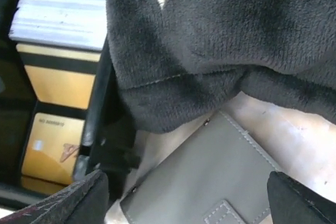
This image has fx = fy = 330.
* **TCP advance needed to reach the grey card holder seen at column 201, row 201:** 3.0 cm
